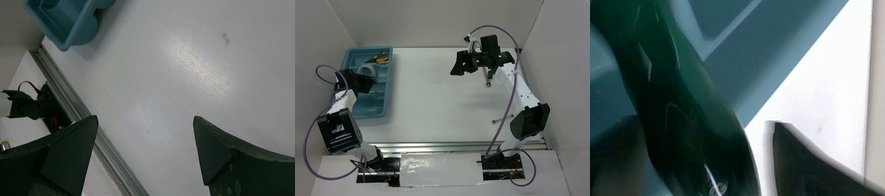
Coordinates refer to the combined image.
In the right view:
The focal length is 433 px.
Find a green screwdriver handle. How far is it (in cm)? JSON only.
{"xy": [685, 130], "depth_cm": 12.8}
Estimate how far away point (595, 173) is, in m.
0.091
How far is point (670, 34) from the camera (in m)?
0.131
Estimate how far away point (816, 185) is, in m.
0.085
